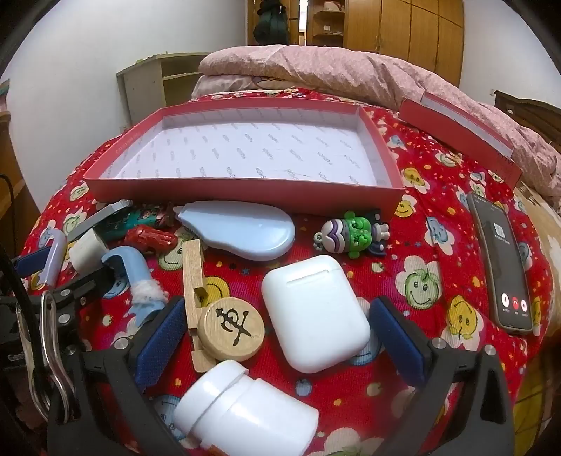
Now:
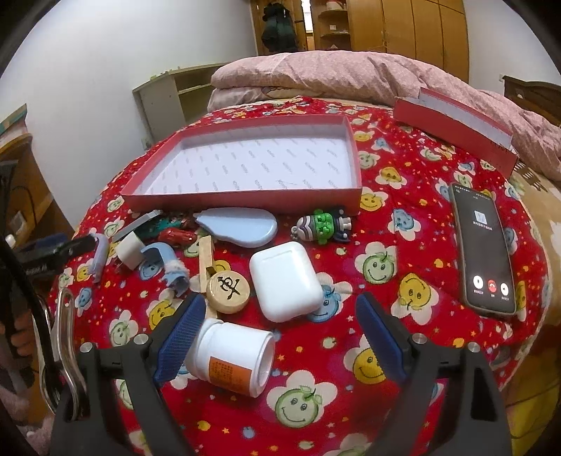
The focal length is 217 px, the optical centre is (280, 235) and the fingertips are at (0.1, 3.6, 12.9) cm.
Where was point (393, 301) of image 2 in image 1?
[442, 329]
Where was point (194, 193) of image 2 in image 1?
[177, 178]
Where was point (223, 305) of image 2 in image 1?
[227, 354]
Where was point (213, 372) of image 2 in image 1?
out of view
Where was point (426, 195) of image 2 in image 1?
[453, 204]
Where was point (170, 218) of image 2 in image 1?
[141, 212]
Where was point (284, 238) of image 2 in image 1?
[305, 249]
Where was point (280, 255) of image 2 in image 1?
[312, 276]
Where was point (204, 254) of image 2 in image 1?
[190, 267]
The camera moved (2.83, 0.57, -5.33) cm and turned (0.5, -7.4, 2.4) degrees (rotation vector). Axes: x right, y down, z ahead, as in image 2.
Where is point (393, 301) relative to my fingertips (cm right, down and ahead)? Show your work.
Match in image 1: (442, 329)
Lens distortion: too large to triangulate
Depth ≈ 13.1 cm
Right of the camera ≈ 7.9 cm
Down from the camera ≈ 4.5 cm
From the fingertips = (right, down, depth) - fingertips = (7.9, 4.5, 13.1) - (0.1, 3.6, 12.9) = (7.8, 0.9, 0.2) cm
If I closed now, would that point be between the fingertips? no
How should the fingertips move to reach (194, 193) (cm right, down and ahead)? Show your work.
Match in image 1: (177, 178)
Lens distortion: too large to triangulate
Depth ≈ 18.9 cm
Right of the camera ≈ -8.1 cm
Down from the camera ≈ -4.0 cm
From the fingertips = (right, down, depth) - fingertips = (-8.1, -4.0, 18.9) - (0.1, 3.6, 12.9) = (-8.2, -7.6, 6.0) cm
If I closed now, would that point be between the fingertips? no
